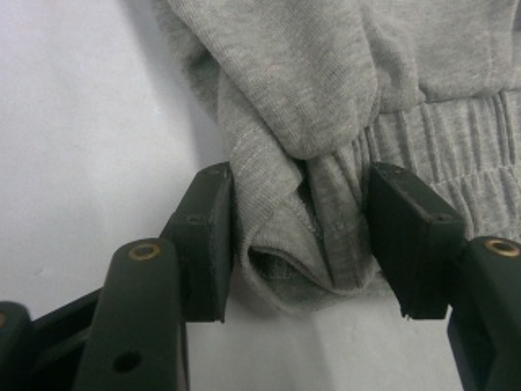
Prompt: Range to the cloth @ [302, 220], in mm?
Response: From the lens, the cloth @ [302, 220] is about 86 millimeters away.

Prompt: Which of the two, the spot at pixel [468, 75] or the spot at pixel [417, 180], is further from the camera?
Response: As for the spot at pixel [468, 75] and the spot at pixel [417, 180], the farther away is the spot at pixel [468, 75].

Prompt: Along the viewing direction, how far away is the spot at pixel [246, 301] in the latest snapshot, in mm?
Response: The spot at pixel [246, 301] in the latest snapshot appears at a camera distance of 103 millimeters.

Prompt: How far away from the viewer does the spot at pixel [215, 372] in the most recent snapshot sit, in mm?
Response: The camera is separated from the spot at pixel [215, 372] in the most recent snapshot by 95 millimeters.

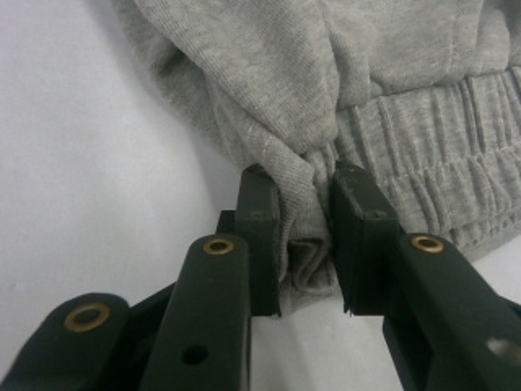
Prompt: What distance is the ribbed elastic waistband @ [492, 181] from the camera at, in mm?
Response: The ribbed elastic waistband @ [492, 181] lies at roughly 101 millimeters from the camera.

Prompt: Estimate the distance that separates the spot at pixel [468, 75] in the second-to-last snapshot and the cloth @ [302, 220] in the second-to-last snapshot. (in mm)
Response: Taking depth into account, the spot at pixel [468, 75] in the second-to-last snapshot and the cloth @ [302, 220] in the second-to-last snapshot are 69 millimeters apart.

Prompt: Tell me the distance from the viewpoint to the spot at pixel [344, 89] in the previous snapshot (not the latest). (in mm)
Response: The distance between the camera and the spot at pixel [344, 89] in the previous snapshot (not the latest) comes out to 80 millimeters.

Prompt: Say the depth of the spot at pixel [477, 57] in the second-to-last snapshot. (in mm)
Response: Relative to the camera, the spot at pixel [477, 57] in the second-to-last snapshot sits at a depth of 106 millimeters.

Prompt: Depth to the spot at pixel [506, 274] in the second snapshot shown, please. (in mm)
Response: The spot at pixel [506, 274] in the second snapshot shown is at a depth of 132 millimeters.

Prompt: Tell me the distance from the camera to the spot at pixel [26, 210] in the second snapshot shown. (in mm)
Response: The distance between the camera and the spot at pixel [26, 210] in the second snapshot shown comes out to 98 millimeters.

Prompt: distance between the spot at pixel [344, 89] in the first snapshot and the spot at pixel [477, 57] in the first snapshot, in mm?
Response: The distance of the spot at pixel [344, 89] in the first snapshot from the spot at pixel [477, 57] in the first snapshot is about 57 millimeters.

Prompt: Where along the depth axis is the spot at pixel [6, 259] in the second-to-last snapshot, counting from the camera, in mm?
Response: The camera sees the spot at pixel [6, 259] in the second-to-last snapshot at a depth of 88 millimeters.

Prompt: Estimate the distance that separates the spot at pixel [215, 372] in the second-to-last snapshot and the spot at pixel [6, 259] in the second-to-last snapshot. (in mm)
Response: The Euclidean distance from the spot at pixel [215, 372] in the second-to-last snapshot to the spot at pixel [6, 259] in the second-to-last snapshot measures 59 millimeters.

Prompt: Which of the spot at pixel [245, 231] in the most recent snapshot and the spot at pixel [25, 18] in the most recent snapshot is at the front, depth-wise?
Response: Comparing the spot at pixel [245, 231] in the most recent snapshot with the spot at pixel [25, 18] in the most recent snapshot, the nearer to the camera is the spot at pixel [245, 231] in the most recent snapshot.

